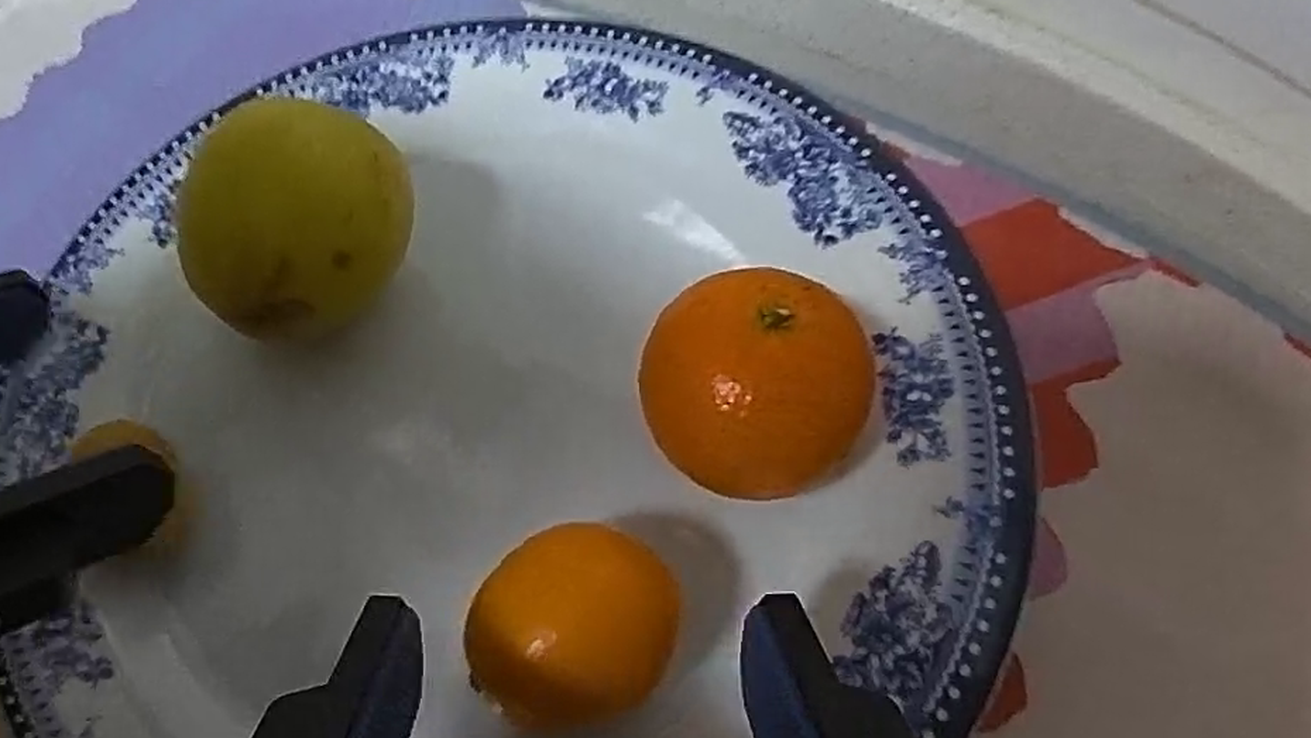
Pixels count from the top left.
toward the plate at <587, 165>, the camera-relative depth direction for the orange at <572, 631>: farther
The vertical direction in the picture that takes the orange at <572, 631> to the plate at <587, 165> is up.
